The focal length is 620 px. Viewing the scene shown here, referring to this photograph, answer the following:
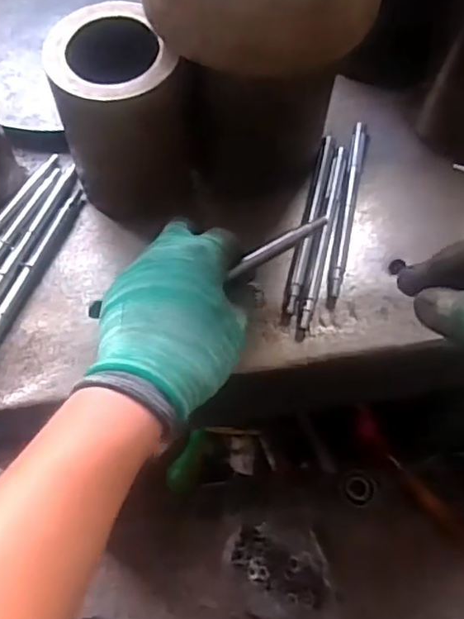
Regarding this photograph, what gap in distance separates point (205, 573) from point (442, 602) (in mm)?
285

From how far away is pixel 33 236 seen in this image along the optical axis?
0.463m

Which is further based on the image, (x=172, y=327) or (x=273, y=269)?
(x=273, y=269)

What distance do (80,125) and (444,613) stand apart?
0.706 meters

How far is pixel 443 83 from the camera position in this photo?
1.536ft

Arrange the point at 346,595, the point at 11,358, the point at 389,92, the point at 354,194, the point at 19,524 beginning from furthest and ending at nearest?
the point at 346,595 > the point at 389,92 > the point at 354,194 > the point at 11,358 > the point at 19,524

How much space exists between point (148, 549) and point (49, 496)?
1.708ft

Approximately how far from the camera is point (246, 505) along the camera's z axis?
2.634ft

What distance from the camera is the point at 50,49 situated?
1.238ft

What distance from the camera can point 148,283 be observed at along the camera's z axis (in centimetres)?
37.5

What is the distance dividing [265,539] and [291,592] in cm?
6.5

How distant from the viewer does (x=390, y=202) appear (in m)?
0.494

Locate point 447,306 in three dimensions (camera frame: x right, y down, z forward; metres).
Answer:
(0.112, -0.002, 0.327)

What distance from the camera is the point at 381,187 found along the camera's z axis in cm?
50.0

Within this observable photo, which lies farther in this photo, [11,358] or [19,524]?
[11,358]

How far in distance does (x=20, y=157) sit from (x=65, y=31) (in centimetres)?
14.8

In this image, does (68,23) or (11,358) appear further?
(11,358)

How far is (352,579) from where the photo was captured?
786 millimetres

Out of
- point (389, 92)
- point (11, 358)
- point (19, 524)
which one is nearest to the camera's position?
point (19, 524)

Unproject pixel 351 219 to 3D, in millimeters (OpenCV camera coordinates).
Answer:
(93, -71, 482)

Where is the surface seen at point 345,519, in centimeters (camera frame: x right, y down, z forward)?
(14.1, 26.1, 80.3)

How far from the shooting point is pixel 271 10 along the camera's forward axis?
0.301m

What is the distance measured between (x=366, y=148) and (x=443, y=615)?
22.80 inches
